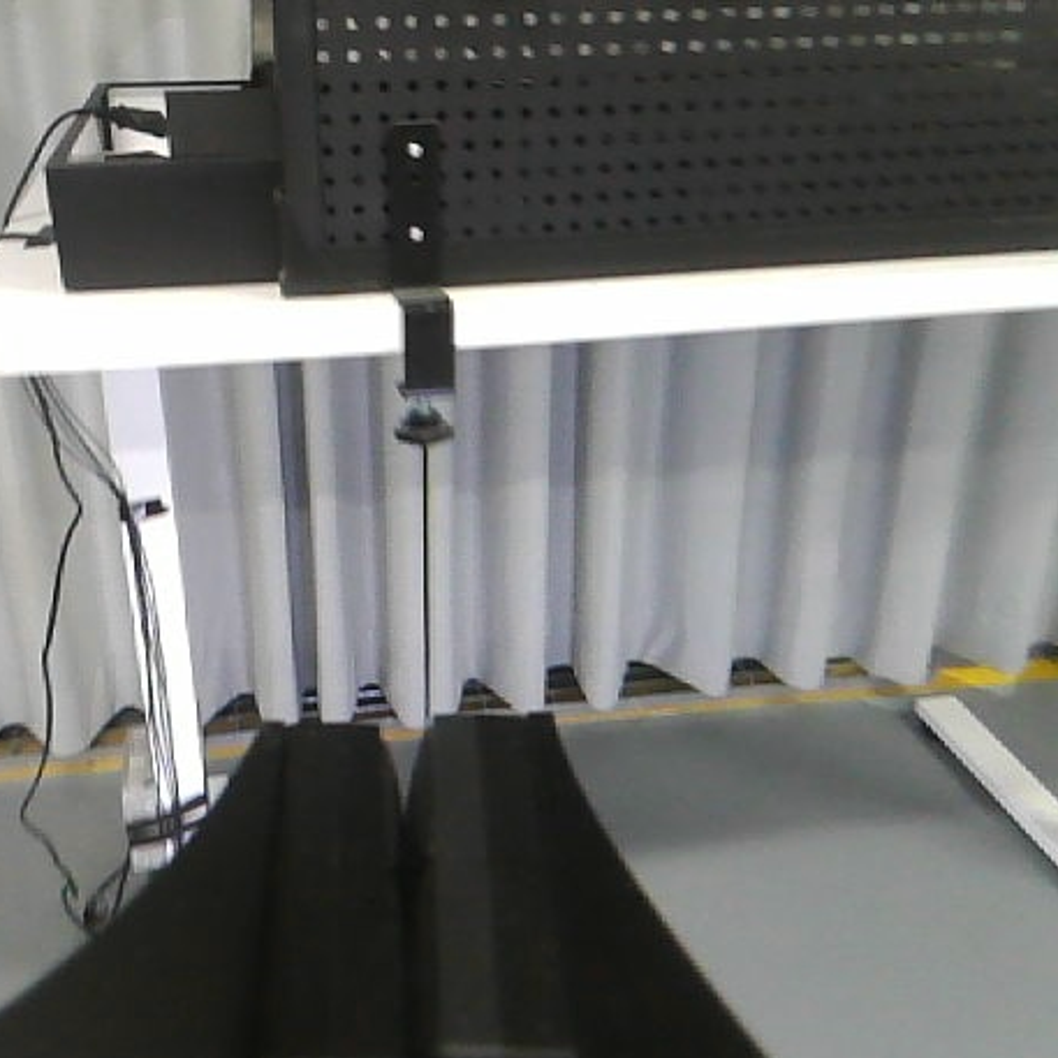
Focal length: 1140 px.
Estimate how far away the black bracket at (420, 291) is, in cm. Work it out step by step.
Physical size ≈ 18.0 cm
Edge pixels: (413, 121), (428, 442)
Apparent size = √((428 − 413)² + (442 − 121)²) = 321 px
Depth = focal length × physical size / apparent size = 1140 × 18.0 / 321 = 63.9 cm
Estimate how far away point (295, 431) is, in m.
1.415
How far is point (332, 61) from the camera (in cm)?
60.6
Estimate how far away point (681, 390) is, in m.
1.505
